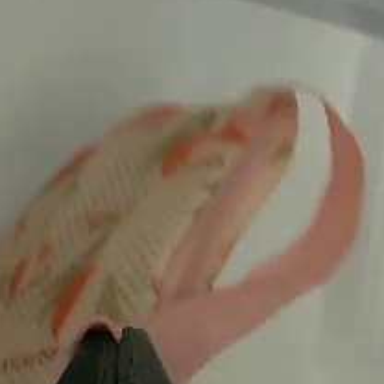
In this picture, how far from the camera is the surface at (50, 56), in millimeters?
425 millimeters.
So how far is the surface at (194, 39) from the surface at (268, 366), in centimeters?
19.9 centimeters.
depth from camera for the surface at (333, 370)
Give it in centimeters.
38.7 centimeters.
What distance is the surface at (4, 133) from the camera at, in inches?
15.8 inches.
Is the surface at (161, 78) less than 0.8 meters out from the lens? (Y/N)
Y.
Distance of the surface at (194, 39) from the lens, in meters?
0.448 meters.
